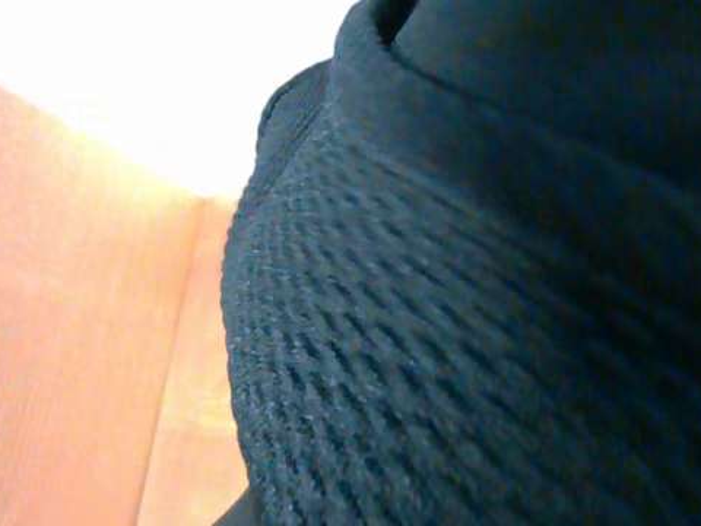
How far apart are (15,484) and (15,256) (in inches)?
9.25

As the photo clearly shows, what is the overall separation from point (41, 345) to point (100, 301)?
3.15 inches

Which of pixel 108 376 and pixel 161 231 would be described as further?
pixel 161 231

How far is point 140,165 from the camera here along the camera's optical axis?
2.170 ft

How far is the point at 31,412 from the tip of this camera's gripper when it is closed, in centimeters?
55.2

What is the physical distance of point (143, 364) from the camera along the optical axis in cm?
61.8

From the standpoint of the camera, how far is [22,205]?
538mm

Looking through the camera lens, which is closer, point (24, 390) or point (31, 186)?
point (24, 390)

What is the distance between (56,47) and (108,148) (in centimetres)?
13.8

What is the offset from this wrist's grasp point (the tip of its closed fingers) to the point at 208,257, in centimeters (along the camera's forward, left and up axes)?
(57.1, 20.0, 4.1)

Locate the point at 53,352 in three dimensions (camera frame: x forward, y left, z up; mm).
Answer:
(537, 330, -100)

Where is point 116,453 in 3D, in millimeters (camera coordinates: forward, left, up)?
(572, 279, -227)

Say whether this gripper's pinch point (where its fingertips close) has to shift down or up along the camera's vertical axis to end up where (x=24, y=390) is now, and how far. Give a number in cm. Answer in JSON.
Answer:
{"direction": "down", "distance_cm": 10.1}

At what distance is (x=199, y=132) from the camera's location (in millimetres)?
630

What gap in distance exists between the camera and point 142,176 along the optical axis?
0.66 m

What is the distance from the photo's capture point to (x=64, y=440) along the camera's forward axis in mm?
531

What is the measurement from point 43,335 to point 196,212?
0.27 metres

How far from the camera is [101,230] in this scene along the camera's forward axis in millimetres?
605

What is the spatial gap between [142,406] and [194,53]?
0.43 m

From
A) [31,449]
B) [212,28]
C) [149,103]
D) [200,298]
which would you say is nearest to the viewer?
[212,28]

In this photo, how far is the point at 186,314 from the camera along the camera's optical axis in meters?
0.65

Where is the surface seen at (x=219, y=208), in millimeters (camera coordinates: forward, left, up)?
(695, 189, 79)

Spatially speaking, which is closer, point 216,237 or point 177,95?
point 177,95

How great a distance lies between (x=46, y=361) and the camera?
1.741 feet

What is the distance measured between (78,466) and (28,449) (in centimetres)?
5.7

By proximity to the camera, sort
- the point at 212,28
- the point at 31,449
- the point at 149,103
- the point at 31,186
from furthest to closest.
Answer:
the point at 149,103
the point at 31,186
the point at 31,449
the point at 212,28
